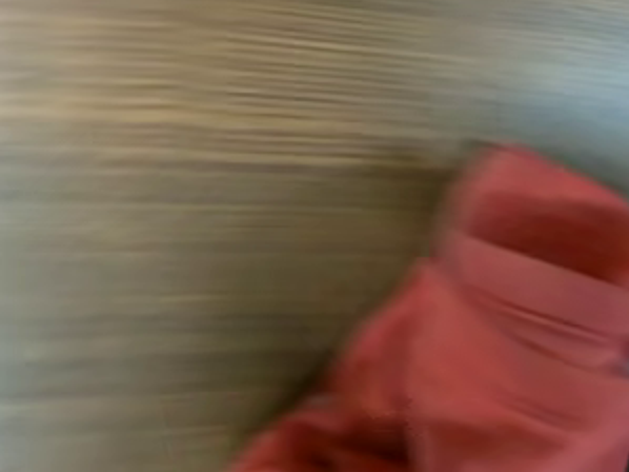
The surface at (442,220) and the surface at (11,224) are 6 inches apart.
Measured from the camera, the surface at (116,197) is 8 inches away.
The range from the camera to the surface at (442,220) is 10 inches.
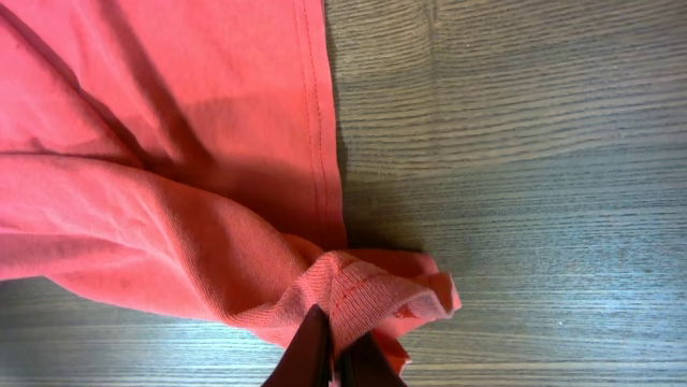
The surface at (419,330) and the surface at (390,204) are 3 inches apart.
Measured from the camera, the surface at (390,204) is 7 inches away.
The range from the camera to the surface at (669,62) is 6 inches.
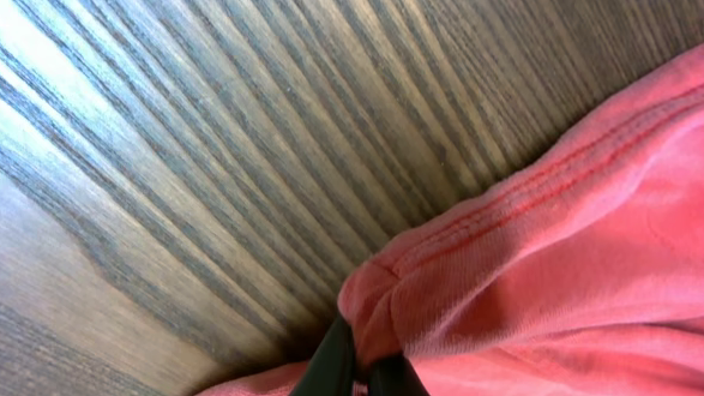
The surface at (468,99) and the surface at (277,262) are 3 inches apart.
Measured from the camera, the surface at (461,144) is 5 inches away.
The range from the camera to the surface at (277,262) is 5 inches.
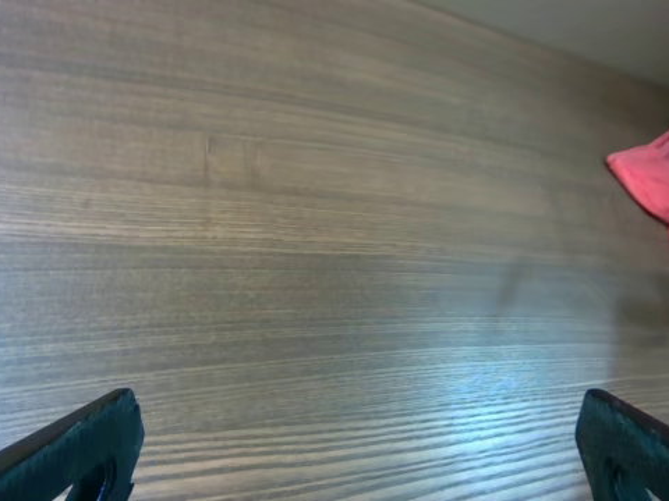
The surface at (148,419) and the surface at (545,352) are 12 inches apart.
Measured from the camera, the surface at (201,345) is 11 inches away.
The range from the camera to the surface at (84,266) is 11 inches.
